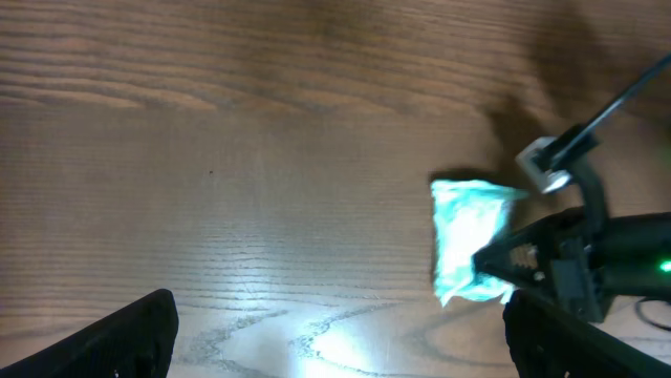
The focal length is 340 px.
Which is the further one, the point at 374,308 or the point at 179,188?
the point at 374,308

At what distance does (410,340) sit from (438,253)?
91mm

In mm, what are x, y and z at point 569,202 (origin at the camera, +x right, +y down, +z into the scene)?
(243, 13, 355)

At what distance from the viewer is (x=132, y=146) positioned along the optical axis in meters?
0.288

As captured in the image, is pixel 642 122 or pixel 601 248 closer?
pixel 601 248

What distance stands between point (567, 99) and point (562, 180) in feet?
0.477

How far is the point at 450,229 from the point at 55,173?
35.2 centimetres

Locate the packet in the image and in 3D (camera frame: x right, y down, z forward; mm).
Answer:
[469, 240], at (128, 50, 331)

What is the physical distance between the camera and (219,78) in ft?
0.971

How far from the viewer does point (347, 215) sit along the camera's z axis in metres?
0.320

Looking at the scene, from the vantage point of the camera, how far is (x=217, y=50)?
0.967 feet

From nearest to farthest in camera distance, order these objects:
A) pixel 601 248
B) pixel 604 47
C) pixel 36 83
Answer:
pixel 601 248 < pixel 36 83 < pixel 604 47

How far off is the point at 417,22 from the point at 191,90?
0.709 feet

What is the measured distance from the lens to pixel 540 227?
26.2 centimetres

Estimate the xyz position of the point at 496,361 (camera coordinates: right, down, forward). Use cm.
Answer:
(16.5, 18.0, 35.3)

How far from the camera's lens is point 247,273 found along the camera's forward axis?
30.9 centimetres

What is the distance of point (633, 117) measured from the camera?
14.20 inches

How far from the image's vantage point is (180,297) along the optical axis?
11.85 inches
